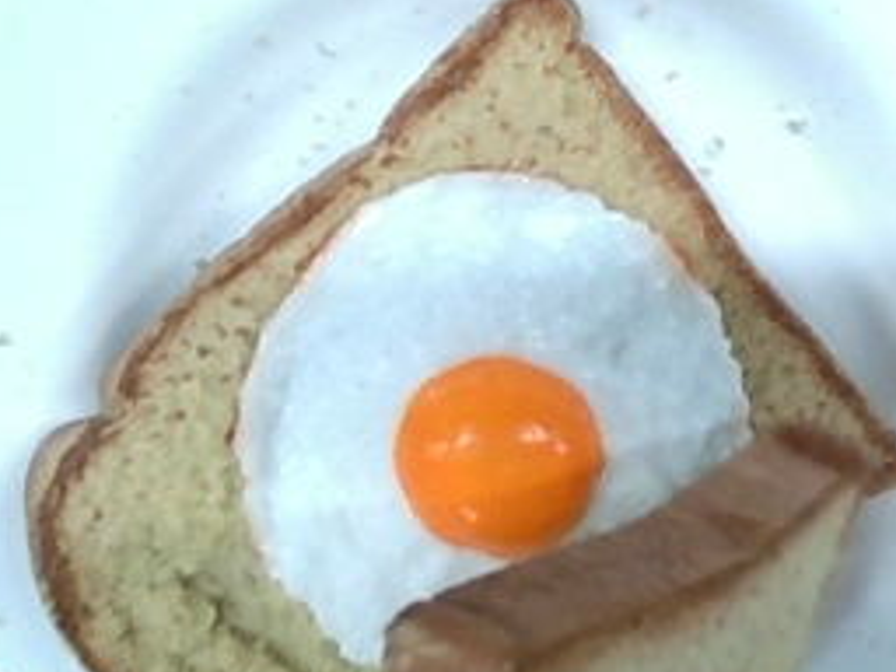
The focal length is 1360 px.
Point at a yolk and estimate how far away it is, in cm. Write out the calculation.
Position in the image: (498, 456)
Edge pixels: (399, 422), (595, 487)
Apparent size = sqrt((595 - 399)^2 + (487 - 422)^2) = 206 px
Actual size ≈ 3.4 cm
Depth = focal length * actual size / apparent size = 1360 * 3.4 / 206 = 22.4 cm
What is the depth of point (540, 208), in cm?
23.0
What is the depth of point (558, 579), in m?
0.16
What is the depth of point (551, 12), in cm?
22.7
